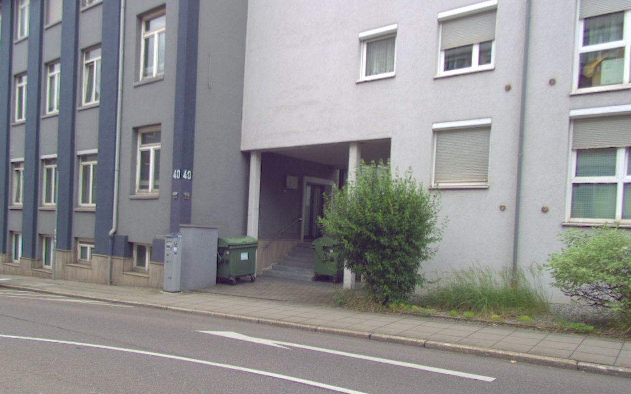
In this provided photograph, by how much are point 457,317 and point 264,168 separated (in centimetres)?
981

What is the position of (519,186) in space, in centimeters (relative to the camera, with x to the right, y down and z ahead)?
(455, -21, 1193)

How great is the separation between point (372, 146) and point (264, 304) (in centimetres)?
670

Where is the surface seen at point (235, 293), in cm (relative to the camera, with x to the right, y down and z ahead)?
(-228, 264, 1374)

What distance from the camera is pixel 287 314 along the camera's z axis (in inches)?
417

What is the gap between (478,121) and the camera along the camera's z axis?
12.6m

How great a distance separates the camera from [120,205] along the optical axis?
54.5 ft

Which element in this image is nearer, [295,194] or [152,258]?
[152,258]

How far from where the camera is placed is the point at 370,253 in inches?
428

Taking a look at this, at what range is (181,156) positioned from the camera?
14.7 m

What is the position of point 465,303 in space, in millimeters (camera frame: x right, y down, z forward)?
(3021, 2119, 10467)

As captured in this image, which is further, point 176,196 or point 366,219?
point 176,196

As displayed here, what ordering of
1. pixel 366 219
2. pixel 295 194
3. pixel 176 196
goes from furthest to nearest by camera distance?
pixel 295 194
pixel 176 196
pixel 366 219

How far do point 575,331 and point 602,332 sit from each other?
38 centimetres

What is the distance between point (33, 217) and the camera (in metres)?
20.0

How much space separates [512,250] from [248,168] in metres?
8.91

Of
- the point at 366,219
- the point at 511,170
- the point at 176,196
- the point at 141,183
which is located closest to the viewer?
the point at 366,219

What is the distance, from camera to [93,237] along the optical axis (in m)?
17.5

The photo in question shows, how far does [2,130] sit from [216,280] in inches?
584

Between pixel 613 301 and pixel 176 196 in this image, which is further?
pixel 176 196

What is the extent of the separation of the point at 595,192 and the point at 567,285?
3.14m

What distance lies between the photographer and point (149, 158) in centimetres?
1798

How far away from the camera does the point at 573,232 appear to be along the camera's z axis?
11314mm
